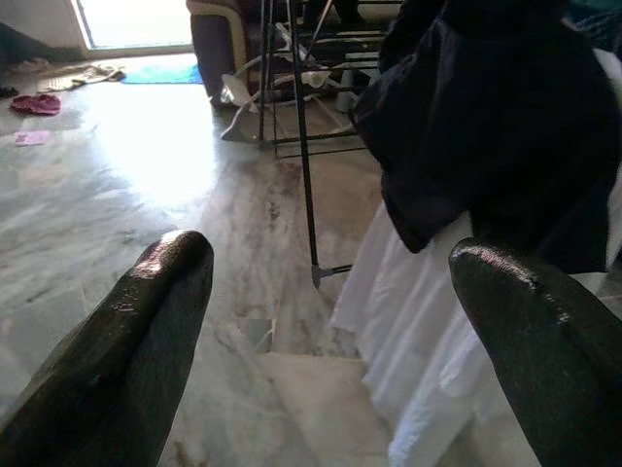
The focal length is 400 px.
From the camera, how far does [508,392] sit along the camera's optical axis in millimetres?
82

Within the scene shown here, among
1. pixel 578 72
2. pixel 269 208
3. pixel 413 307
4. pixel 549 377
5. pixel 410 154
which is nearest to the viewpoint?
pixel 549 377

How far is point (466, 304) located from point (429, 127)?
335mm

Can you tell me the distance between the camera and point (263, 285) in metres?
1.07

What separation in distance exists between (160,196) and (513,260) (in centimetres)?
140.5

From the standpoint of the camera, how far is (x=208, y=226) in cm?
125.0

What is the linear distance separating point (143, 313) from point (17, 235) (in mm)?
1414

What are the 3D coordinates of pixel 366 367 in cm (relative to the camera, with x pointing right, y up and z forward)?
(11.6, -30.6, 89.3)

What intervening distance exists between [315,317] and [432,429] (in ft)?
1.34

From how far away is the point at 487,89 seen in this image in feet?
1.16

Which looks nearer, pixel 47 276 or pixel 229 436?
pixel 229 436

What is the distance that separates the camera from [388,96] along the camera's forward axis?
1.412 ft

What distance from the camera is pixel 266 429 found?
78.8 cm

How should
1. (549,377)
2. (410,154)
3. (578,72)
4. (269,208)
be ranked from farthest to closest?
(269,208)
(410,154)
(578,72)
(549,377)

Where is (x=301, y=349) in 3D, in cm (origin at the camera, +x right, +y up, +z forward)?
(-3.2, -27.6, 92.5)

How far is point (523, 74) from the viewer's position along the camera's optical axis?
1.104 feet

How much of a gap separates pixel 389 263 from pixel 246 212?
739 mm

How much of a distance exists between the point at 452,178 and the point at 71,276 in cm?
104.7

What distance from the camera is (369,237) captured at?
0.72m

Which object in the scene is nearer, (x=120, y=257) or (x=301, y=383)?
(x=301, y=383)

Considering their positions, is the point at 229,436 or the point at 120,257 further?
the point at 120,257

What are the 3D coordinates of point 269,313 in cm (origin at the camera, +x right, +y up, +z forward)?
(-11.4, -20.7, 99.9)

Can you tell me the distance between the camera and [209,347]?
3.014 ft
